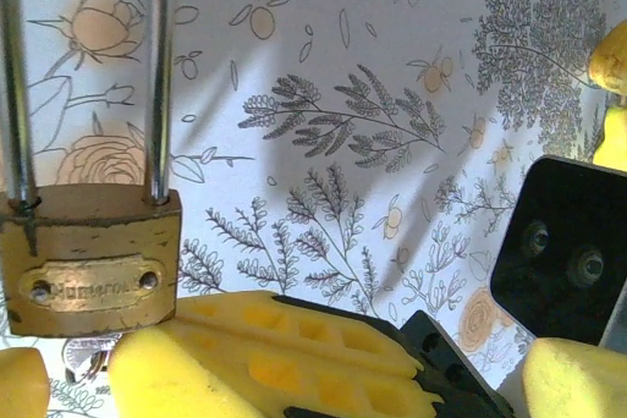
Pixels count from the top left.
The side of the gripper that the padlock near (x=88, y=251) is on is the left.
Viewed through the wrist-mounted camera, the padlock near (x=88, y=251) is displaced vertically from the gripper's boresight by 2.9 cm up.
